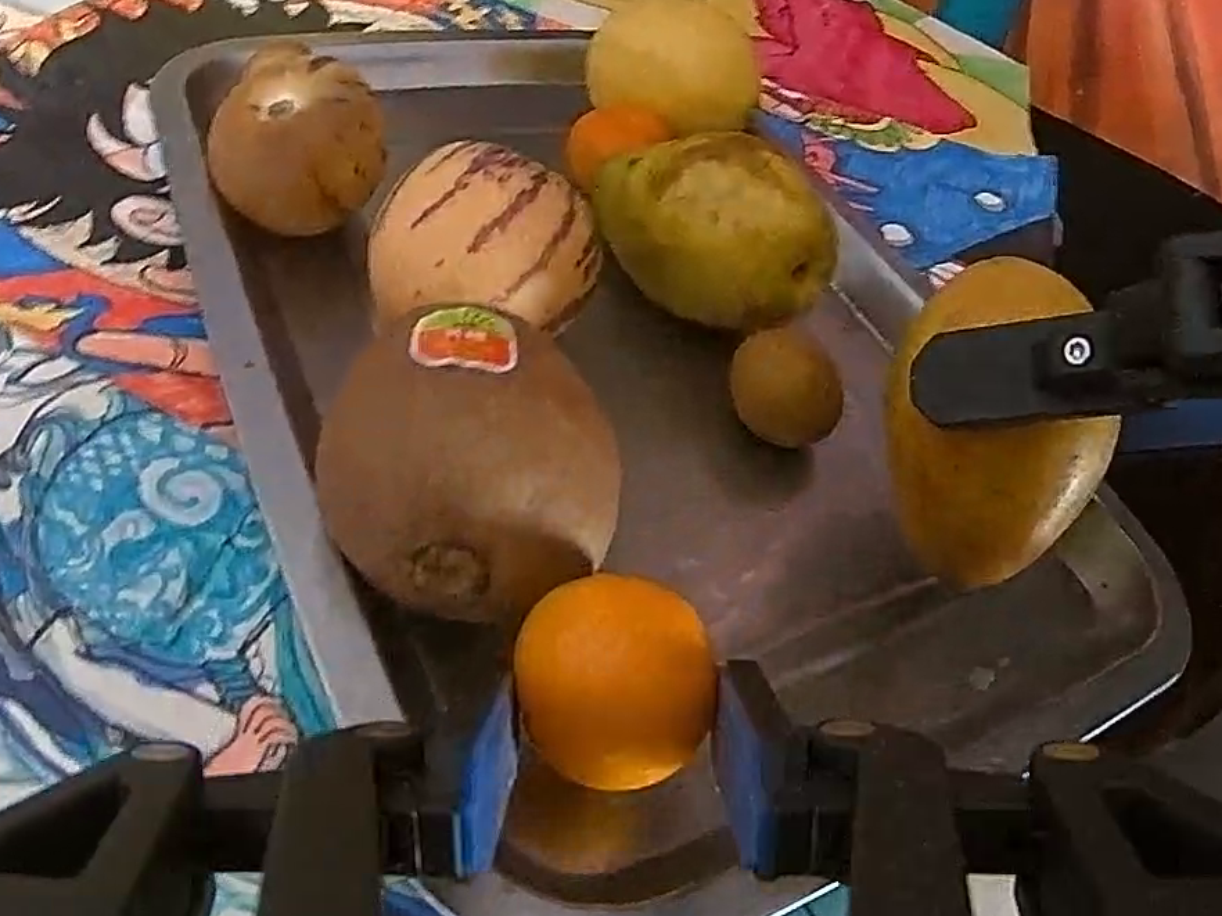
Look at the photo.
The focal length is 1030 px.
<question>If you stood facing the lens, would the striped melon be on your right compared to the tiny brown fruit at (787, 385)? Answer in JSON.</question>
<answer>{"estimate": "yes"}</answer>
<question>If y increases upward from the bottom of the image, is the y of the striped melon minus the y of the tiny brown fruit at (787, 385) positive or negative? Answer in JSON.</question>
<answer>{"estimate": "positive"}</answer>
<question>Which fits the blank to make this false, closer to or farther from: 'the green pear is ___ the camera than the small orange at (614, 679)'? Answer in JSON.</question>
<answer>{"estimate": "closer to"}</answer>
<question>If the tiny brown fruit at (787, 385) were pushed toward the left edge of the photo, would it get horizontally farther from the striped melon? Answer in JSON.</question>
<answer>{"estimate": "no"}</answer>
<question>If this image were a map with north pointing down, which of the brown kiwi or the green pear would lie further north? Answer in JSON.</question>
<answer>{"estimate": "the brown kiwi"}</answer>
